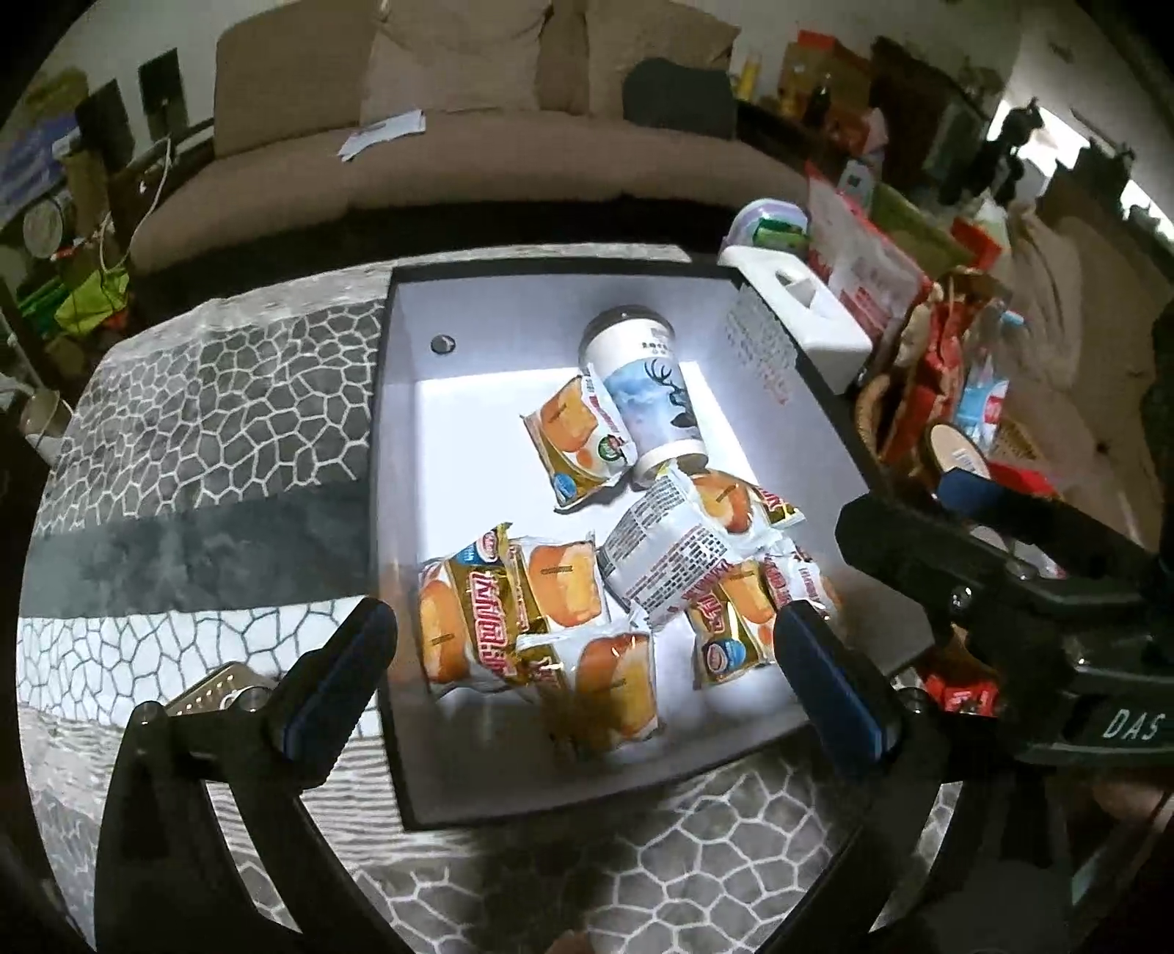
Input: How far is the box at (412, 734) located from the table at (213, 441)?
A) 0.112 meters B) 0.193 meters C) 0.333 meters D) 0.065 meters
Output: C
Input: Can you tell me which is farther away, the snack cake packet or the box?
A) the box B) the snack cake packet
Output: B
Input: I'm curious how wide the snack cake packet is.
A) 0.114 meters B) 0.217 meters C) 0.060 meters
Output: C
